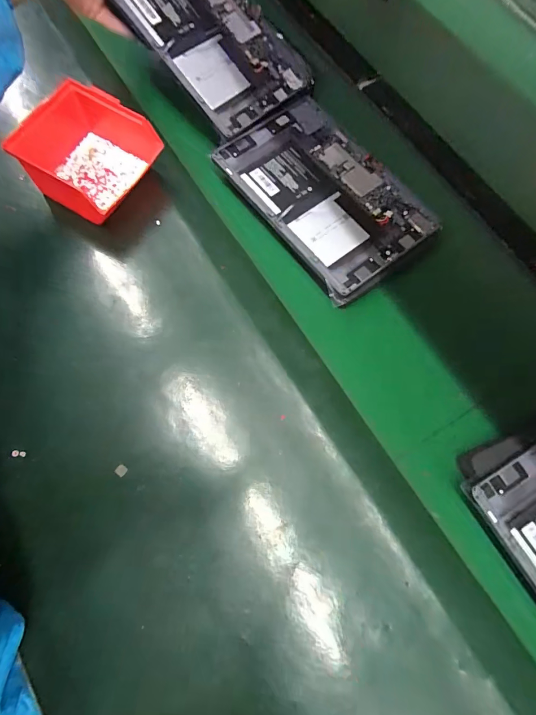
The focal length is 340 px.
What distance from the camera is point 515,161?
2.864ft

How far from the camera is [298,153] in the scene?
1.536 feet

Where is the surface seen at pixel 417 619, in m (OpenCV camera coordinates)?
(0.135, 0.244, 0.311)

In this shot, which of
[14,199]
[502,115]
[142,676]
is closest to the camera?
[142,676]

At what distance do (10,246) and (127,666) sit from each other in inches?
18.29

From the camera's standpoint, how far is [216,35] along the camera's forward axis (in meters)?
0.468

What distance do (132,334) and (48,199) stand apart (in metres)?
0.215

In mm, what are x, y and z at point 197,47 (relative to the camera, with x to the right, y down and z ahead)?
(-95, -387, 456)

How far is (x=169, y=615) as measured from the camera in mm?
291

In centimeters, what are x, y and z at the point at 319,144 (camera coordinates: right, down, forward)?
(6.1, -27.2, 47.3)

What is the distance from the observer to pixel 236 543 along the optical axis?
0.324 meters

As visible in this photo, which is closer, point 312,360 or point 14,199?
point 312,360

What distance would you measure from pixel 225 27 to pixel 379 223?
333 mm

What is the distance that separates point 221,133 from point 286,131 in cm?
8.9

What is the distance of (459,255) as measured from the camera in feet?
1.688

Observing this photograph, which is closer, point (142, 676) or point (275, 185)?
point (142, 676)

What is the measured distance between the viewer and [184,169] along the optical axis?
462 millimetres

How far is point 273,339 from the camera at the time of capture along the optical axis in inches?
14.79

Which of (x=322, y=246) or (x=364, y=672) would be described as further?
(x=322, y=246)

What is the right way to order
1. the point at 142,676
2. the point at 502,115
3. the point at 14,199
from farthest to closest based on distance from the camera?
the point at 502,115 → the point at 14,199 → the point at 142,676

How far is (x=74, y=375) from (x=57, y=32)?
0.507 metres

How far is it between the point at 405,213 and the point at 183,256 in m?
0.276

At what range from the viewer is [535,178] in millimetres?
885
